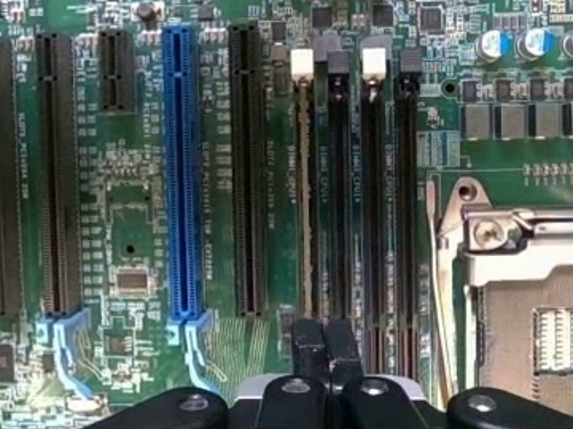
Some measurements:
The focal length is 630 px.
sensor-to-surface at (190, 21) distance (cm):
19
the surface at (245, 186) distance from lens (cm):
19
est. distance the surface at (245, 186) to the surface at (565, 278) (cm):
10
Euclidean distance the surface at (58, 15) to the surface at (190, 21) (cm):
4
the surface at (58, 15) depth value (cm):
20
